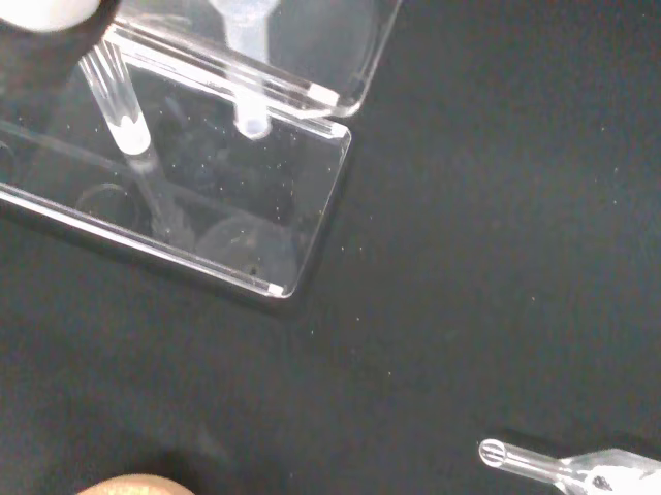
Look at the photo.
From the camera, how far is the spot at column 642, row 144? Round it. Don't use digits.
thirty-five centimetres
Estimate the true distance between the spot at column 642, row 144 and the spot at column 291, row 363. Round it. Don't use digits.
twenty-three centimetres
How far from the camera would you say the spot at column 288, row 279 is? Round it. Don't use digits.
thirty centimetres
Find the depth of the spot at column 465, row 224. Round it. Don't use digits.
thirty-two centimetres
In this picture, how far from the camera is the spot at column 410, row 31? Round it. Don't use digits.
thirty-five centimetres
